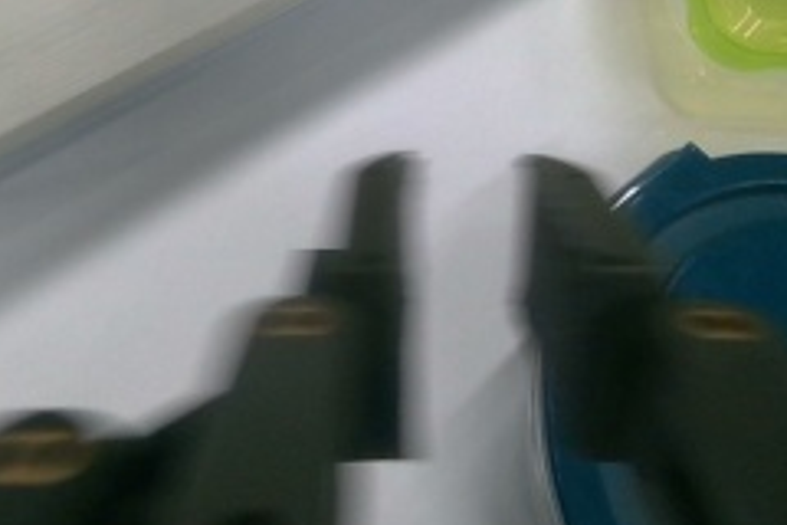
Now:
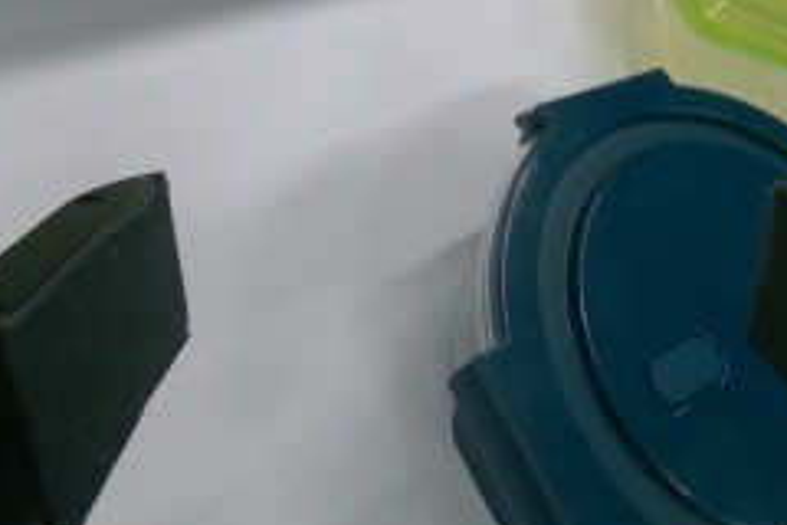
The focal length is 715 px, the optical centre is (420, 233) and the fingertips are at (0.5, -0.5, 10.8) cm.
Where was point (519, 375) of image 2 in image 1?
out of view
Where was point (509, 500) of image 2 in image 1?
out of view
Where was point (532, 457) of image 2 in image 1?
out of view
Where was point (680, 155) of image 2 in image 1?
[734, 248]
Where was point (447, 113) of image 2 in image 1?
[474, 206]
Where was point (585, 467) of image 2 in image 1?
out of view
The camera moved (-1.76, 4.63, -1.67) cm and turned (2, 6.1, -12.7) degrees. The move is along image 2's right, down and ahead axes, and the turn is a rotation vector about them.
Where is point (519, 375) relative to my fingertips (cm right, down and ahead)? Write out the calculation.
In image 1: out of view, so can't triangulate
Depth ~ 15.4 cm
Right of the camera = (x - centre x) * depth / focal length = (519 - 420) * 15.4 / 715 = 2.1 cm
Down from the camera = (y - centre y) * depth / focal length = (375 - 233) * 15.4 / 715 = 3.1 cm
Offset = (right, down, depth) - fingertips = (2.1, 3.1, 15.4) - (0.5, -0.5, 10.8) = (1.6, 3.6, 4.6) cm
Would closing now pinch that exact spot? no
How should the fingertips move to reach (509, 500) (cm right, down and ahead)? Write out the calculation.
In image 1: out of view, so can't triangulate
Depth ~ 15.6 cm
Right of the camera = (x - centre x) * depth / focal length = (509 - 420) * 15.6 / 715 = 1.9 cm
Down from the camera = (y - centre y) * depth / focal length = (500 - 233) * 15.6 / 715 = 5.8 cm
Offset = (right, down, depth) - fingertips = (1.9, 5.8, 15.6) - (0.5, -0.5, 10.8) = (1.4, 6.3, 4.8) cm
Would closing now pinch that exact spot? no
